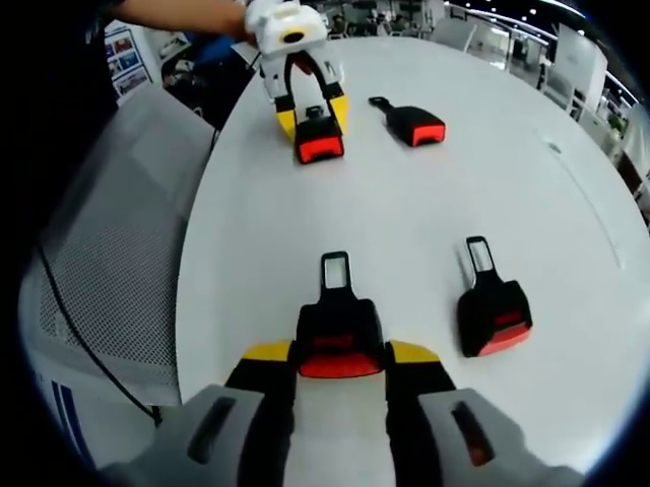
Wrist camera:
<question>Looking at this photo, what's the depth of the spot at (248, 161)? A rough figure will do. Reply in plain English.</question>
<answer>It's roughly 10 inches from the lens.</answer>
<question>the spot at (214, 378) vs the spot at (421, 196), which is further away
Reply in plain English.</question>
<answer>The spot at (421, 196).</answer>
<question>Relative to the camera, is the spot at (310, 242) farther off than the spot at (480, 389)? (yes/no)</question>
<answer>Yes.</answer>
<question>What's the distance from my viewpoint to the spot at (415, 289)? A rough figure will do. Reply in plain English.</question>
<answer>6 inches.</answer>
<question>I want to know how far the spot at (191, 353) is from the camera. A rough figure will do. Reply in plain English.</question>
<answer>It's roughly 5 inches from the lens.</answer>
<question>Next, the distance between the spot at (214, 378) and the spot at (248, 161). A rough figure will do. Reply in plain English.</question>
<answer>About 10 inches, straight-line.</answer>
